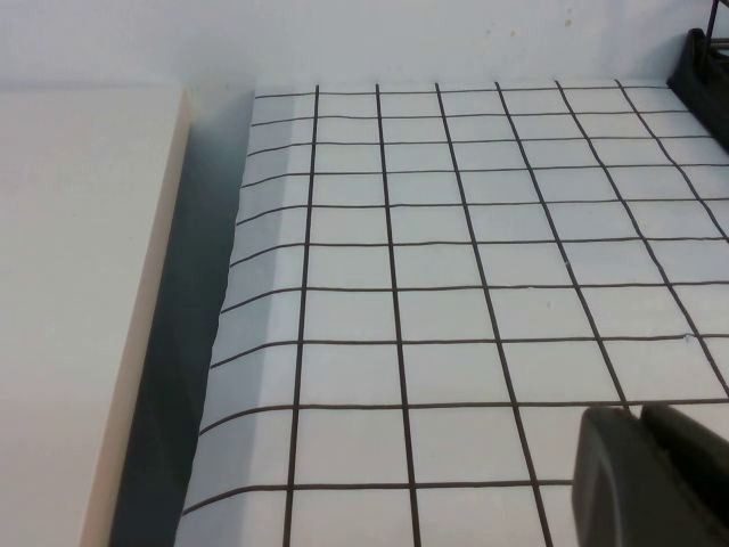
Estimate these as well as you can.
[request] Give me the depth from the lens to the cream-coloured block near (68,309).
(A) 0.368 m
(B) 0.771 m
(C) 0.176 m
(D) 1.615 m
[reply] (A)
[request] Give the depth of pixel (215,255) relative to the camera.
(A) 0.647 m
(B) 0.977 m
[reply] (A)
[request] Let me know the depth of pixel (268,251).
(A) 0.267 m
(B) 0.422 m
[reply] (B)
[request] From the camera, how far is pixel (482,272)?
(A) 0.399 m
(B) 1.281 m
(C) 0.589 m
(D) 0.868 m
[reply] (A)
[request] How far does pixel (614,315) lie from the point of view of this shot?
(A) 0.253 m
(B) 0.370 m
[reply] (B)
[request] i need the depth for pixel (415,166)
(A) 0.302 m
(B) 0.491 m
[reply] (B)
